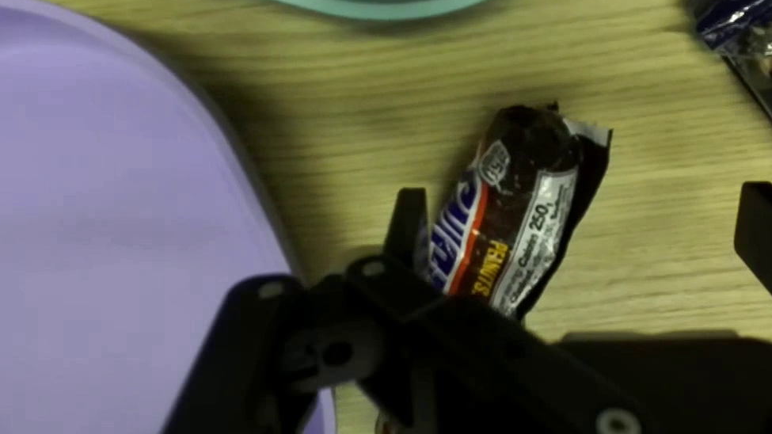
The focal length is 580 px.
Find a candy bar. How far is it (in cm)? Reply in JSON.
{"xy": [507, 205], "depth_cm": 15.1}
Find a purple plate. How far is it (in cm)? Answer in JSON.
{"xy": [96, 205], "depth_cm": 17.2}
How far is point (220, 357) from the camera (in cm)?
9.2
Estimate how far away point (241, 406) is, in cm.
8.2
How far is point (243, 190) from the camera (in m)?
0.154
